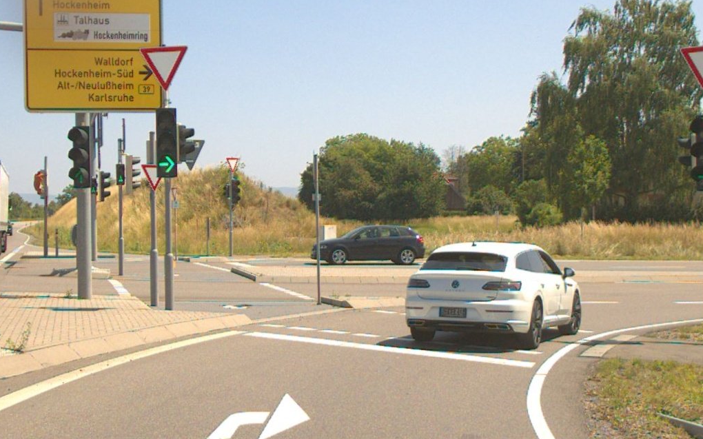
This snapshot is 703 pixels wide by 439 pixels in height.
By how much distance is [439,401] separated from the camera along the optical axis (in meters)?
10.3

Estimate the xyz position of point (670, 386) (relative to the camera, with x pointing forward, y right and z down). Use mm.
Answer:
(11592, 3217, 1618)

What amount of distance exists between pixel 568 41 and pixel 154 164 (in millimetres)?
59717

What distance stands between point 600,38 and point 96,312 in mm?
62829

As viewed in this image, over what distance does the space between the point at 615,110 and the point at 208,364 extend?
2791 inches

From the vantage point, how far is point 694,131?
76320 millimetres

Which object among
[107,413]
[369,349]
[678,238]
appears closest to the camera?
[107,413]

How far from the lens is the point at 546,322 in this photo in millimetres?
16912

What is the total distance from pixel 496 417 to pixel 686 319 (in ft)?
45.7

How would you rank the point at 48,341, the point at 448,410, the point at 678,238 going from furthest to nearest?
the point at 678,238 → the point at 48,341 → the point at 448,410

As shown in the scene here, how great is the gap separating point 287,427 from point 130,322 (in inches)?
307

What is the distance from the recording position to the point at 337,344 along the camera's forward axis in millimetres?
15287

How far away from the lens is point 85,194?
46695 mm

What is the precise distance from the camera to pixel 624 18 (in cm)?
7714

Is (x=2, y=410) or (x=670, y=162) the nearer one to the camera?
(x=2, y=410)

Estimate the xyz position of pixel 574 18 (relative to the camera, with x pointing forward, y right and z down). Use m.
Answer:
(79.56, 15.56, -13.43)

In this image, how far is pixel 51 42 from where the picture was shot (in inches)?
819

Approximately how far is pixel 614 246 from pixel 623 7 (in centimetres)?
3082

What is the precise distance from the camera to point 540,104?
260ft

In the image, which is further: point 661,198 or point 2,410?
point 661,198

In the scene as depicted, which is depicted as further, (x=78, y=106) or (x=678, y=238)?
(x=678, y=238)

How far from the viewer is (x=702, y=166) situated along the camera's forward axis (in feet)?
249

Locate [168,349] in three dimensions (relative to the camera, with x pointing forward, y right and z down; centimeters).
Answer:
(1403, -233, 157)
